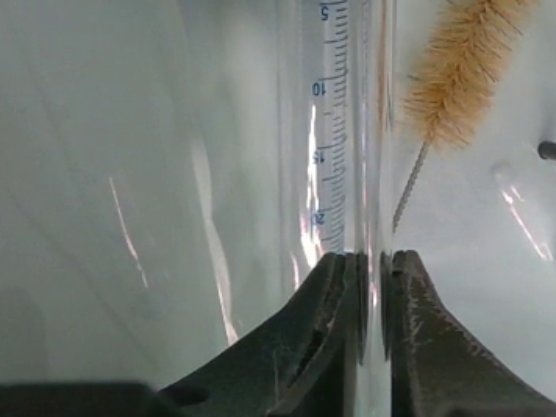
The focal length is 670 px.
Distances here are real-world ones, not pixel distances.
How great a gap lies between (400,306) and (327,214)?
0.377 ft

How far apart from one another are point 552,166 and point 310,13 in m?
0.10

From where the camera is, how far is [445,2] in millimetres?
191

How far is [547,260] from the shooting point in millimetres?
230

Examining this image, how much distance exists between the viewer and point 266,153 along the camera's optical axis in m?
0.21

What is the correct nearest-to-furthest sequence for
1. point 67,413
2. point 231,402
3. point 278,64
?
point 67,413 < point 231,402 < point 278,64

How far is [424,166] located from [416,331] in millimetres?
127

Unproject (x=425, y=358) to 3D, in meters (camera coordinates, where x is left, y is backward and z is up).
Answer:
(-0.019, -0.086, -0.019)

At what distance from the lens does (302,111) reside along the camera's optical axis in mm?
207

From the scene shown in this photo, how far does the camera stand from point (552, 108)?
0.21m

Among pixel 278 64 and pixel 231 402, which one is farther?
pixel 278 64

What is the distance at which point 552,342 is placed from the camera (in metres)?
0.24

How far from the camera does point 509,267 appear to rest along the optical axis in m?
0.23

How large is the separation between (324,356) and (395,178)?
134mm

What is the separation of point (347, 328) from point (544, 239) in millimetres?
139

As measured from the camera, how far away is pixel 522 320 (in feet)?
0.79

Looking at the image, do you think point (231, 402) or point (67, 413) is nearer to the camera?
point (67, 413)

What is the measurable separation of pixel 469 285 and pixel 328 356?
158mm

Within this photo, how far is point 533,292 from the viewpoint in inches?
9.27

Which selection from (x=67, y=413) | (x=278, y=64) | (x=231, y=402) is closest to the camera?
(x=67, y=413)

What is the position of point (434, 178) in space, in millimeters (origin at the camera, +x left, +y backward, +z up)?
(-52, -217, 10)

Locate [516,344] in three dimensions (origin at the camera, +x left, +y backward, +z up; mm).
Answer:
(-89, -245, -52)
